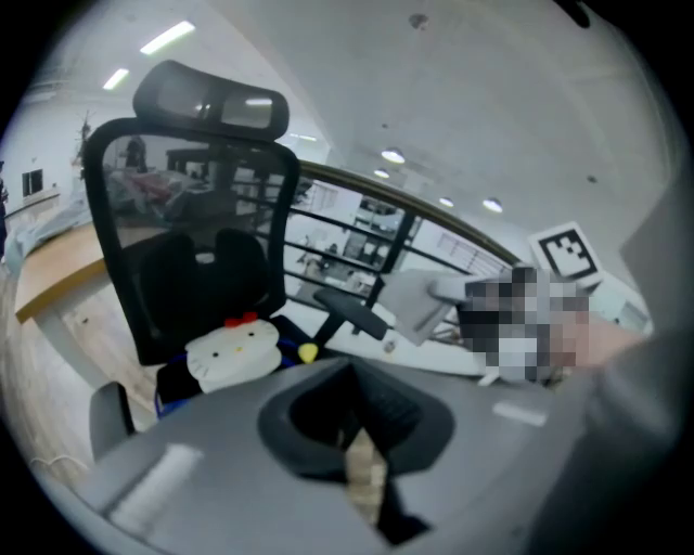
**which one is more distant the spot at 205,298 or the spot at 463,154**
The spot at 463,154.

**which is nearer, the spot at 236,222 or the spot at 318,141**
Pretty sure it's the spot at 236,222.

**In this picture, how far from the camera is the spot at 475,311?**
It's roughly 155 millimetres from the lens.

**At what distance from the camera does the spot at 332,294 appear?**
I'd say 498 millimetres.

